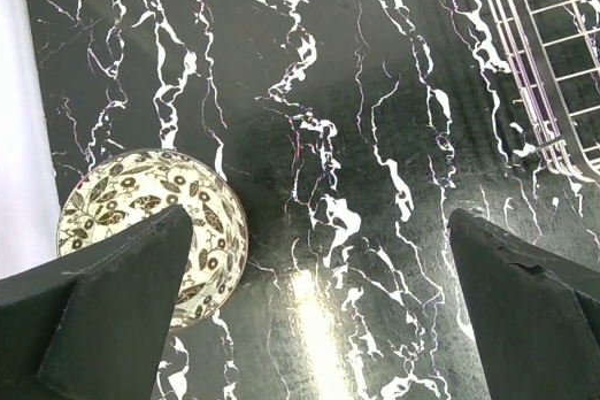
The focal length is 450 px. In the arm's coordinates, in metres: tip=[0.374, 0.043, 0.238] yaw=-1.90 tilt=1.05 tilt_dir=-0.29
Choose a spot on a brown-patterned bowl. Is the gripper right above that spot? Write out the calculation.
Brown-patterned bowl: pixel (135, 184)
Where the gripper would land: (343, 229)
Error right in the image ~ -0.142 m
Error up in the image ~ 0.029 m
Image right, in the arm's axes = (cos(yaw), sin(yaw)) = (cos(-1.90), sin(-1.90)) = (-0.323, -0.946)
Image up, in the arm's axes = (-sin(yaw), cos(yaw)) = (0.946, -0.323)
Move = error right * image right + error up * image up = -0.142 * (-0.323, -0.946) + 0.029 * (0.946, -0.323) = (0.073, 0.125) m
Target = tip + move = (0.374, 0.043) + (0.073, 0.125) = (0.447, 0.168) m
Distance to move = sqrt(0.073**2 + 0.125**2) = 0.145 m
Lined up (within 0.02 m)? 0.145 >= 0.02, so no
